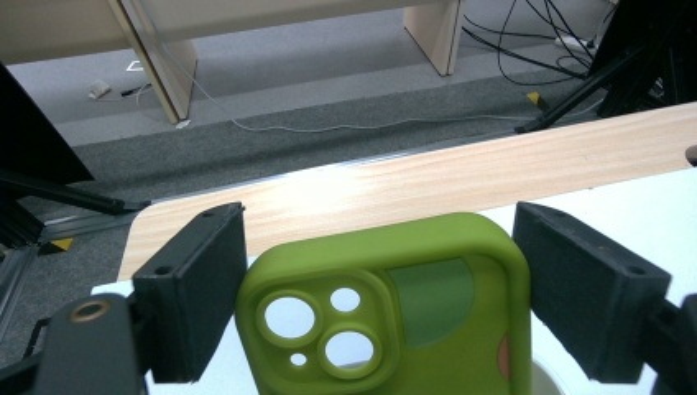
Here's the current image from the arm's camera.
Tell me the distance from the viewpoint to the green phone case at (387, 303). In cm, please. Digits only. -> 8.5
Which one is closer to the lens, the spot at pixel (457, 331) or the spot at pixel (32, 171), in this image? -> spot at pixel (457, 331)
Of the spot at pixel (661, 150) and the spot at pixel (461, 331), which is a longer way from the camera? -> spot at pixel (661, 150)
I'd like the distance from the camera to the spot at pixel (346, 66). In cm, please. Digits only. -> 176.6
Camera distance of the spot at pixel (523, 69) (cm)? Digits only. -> 162.5
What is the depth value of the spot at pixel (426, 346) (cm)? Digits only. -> 8.9
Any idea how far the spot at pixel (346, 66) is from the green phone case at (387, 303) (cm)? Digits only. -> 181.2
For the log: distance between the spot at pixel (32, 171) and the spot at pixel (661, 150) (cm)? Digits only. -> 149.1
